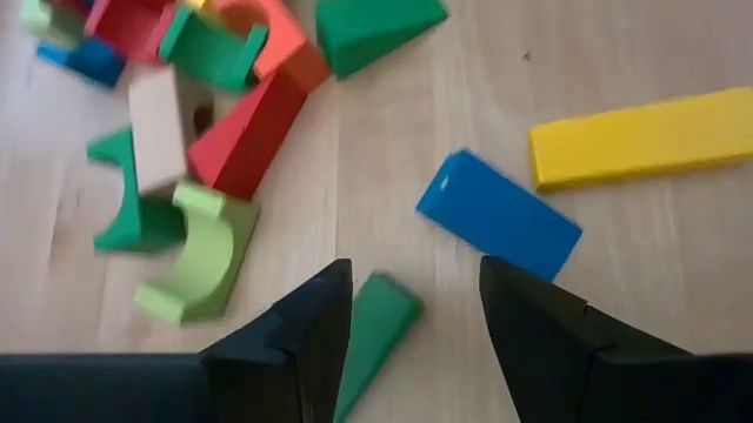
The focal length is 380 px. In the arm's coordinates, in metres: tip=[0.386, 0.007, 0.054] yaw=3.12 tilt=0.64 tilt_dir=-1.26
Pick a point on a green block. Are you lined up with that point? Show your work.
Green block: at (377, 330)
Spot straight below the gripper: (435, 292)
Error right in the picture ≈ -0.023 m
Error up in the picture ≈ -0.015 m
Picture right, in the arm's axes = (cos(yaw), sin(yaw)) = (cos(3.12), sin(3.12)) = (-1.000, 0.022)
Picture up, in the arm's axes = (-sin(yaw), cos(yaw)) = (-0.022, -1.000)
Move = error right · picture right + error up · picture up = -0.023 · (-1.000, 0.022) + (-0.015) · (-0.022, -1.000) = (0.023, 0.014) m
Target = tip + move = (0.386, 0.007) + (0.023, 0.014) = (0.409, 0.021) m
Distance to move = √(0.023² + 0.014²) = 0.027 m
Lined up (within 0.02 m)? 0.027 ≥ 0.02, so no
